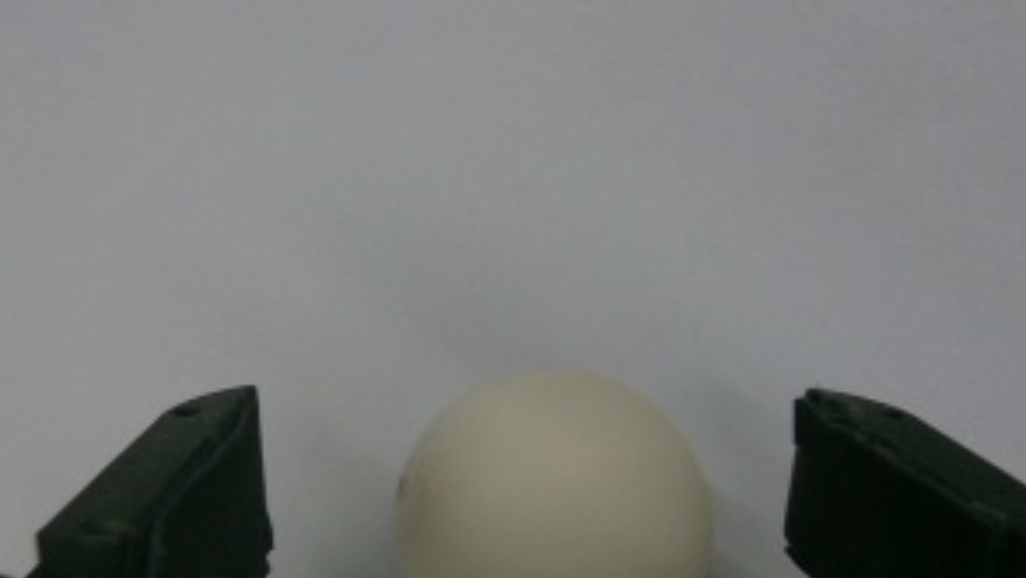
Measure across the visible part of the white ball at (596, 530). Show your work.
True size ≈ 3.6 cm
Endpoints: (397, 530), (709, 530)
Apparent size = 709 − 397 = 312 px
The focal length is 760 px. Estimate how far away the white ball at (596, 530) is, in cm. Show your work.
Depth = focal length × true size / apparent size = 760 × 3.6 / 312 = 8.8 cm
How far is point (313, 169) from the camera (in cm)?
15.4
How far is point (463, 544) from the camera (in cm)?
8.4
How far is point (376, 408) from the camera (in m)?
0.128
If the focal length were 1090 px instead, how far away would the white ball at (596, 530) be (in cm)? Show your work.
Depth = focal length × true size / apparent size = 1090 × 3.6 / 312 = 12.6 cm
